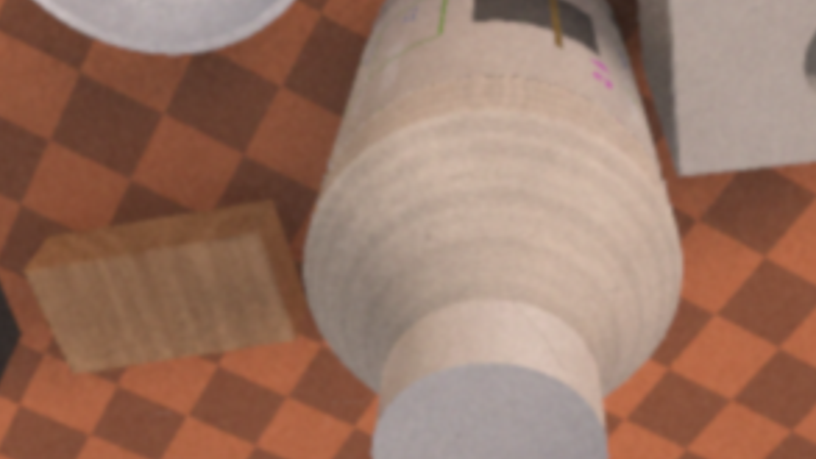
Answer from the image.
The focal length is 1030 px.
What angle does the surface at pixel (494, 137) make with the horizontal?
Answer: 56 degrees
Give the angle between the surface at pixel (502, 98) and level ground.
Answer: 89 degrees
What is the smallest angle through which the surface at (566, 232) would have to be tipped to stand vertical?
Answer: 34 degrees
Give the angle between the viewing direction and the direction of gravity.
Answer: 32 degrees
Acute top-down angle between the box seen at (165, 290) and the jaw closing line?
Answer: 12 degrees
